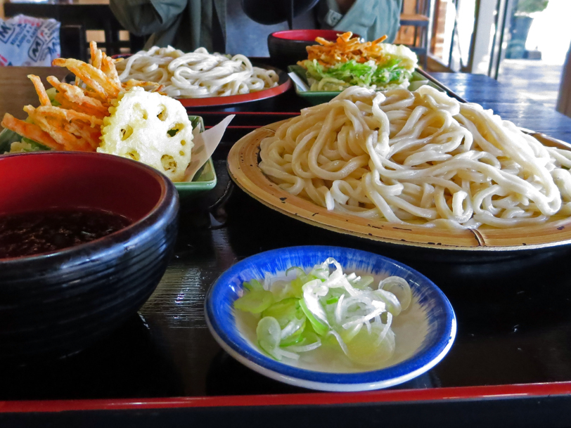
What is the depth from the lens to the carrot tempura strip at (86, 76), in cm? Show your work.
Edges: (61, 58), (115, 96)
Physical size across the view ≈ 4.9 cm
Size in the image = √((115 - 61)² + (96 - 58)²) = 66 px
Focal length ≈ 520 px
Depth = focal length · physical size / size in the image = 520 · 4.9 / 66 = 38.6 cm
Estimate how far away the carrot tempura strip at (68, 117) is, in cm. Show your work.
Edges: (25, 110), (102, 123)
Physical size across the view ≈ 5.4 cm
Size in the image = √((102 - 25)² + (123 - 110)²) = 78 px
Depth = focal length · physical size / size in the image = 520 · 5.4 / 78 = 36.0 cm
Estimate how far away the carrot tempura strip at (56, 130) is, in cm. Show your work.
Edges: (24, 106), (93, 150)
Physical size across the view ≈ 5.6 cm
Size in the image = √((93 - 24)² + (150 - 106)²) = 82 px
Depth = focal length · physical size / size in the image = 520 · 5.6 / 82 = 35.5 cm
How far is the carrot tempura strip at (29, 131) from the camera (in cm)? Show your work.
Edges: (1, 121), (63, 147)
Physical size across the view ≈ 4.7 cm
Size in the image = √((63 - 1)² + (147 - 121)²) = 67 px
Depth = focal length · physical size / size in the image = 520 · 4.7 / 67 = 36.5 cm
